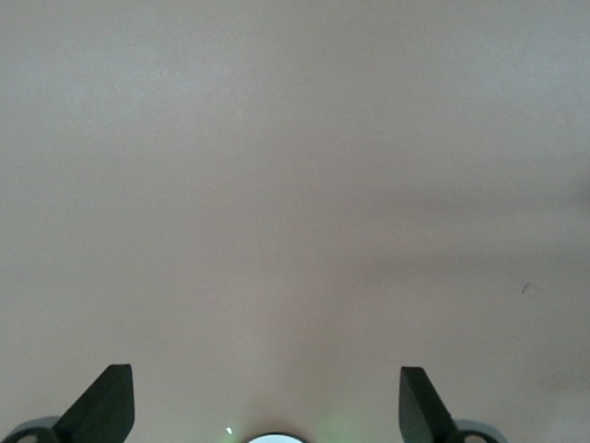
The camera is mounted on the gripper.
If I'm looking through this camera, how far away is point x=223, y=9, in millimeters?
614
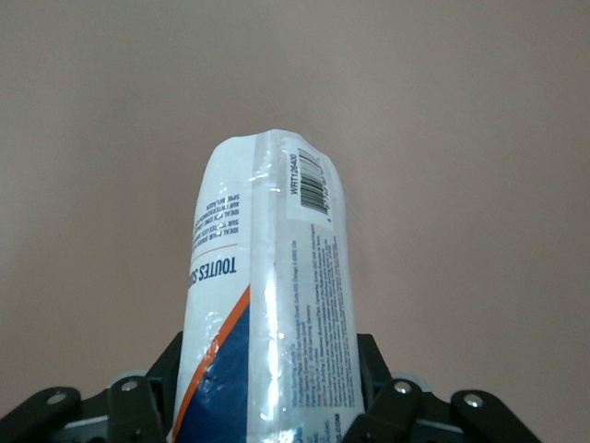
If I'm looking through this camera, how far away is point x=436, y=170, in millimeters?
267
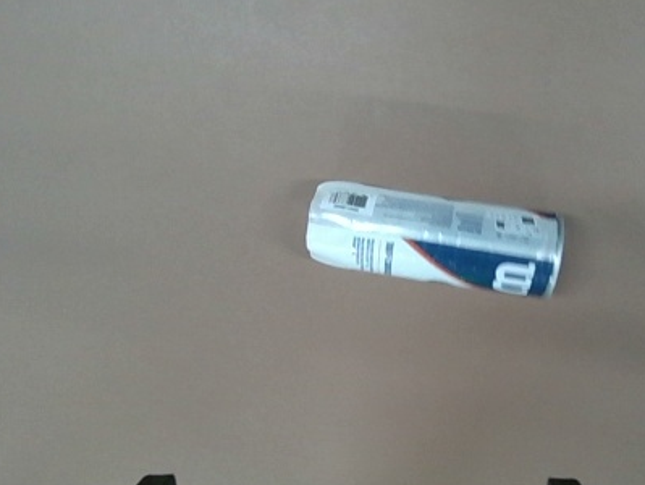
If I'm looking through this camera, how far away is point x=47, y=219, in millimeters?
658
